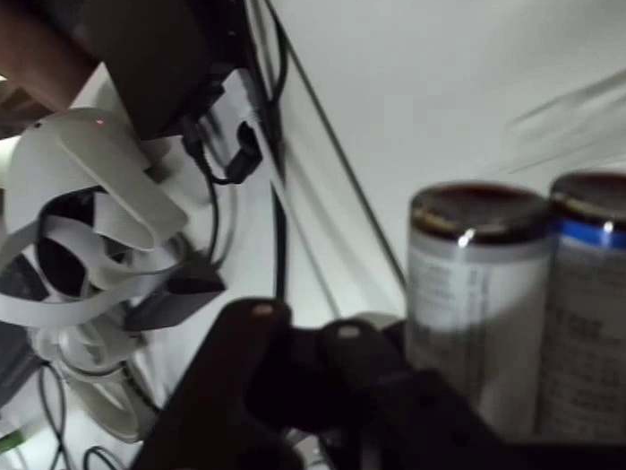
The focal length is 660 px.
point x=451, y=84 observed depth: 0.338 m.
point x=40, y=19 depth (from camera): 0.988 m.
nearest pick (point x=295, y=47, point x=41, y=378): Point x=295, y=47.
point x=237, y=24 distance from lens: 0.430 m.
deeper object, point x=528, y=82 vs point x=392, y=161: Point x=392, y=161.
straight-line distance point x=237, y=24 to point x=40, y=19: 0.676 m.
